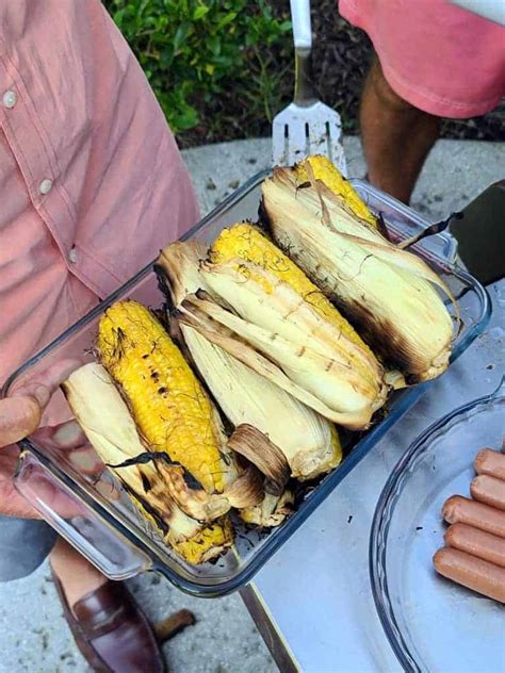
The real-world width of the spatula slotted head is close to 7cm.
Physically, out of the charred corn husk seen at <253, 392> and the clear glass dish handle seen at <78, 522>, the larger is the charred corn husk.
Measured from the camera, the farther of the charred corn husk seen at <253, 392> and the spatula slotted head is the spatula slotted head.
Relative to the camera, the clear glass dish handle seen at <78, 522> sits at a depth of 96cm.
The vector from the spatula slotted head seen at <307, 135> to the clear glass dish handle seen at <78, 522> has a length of 51cm.
